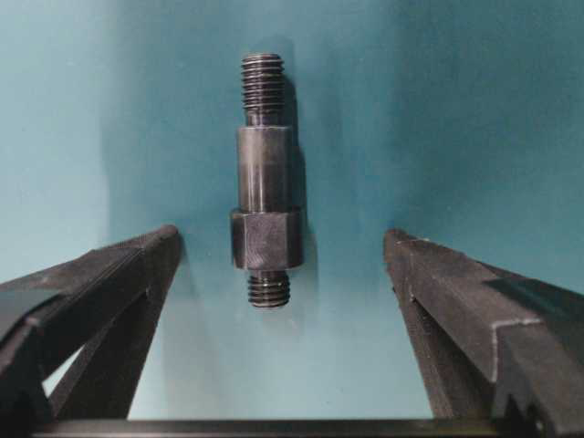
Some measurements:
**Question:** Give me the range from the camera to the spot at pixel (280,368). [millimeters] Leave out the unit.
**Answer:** 172

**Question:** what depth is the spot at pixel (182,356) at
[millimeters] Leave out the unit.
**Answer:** 173

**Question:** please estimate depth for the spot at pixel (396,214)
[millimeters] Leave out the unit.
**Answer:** 158

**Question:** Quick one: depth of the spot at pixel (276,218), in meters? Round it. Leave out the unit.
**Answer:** 0.14

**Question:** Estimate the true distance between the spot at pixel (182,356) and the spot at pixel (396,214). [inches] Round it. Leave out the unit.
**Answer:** 3

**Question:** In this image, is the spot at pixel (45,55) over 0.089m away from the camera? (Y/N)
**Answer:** Y

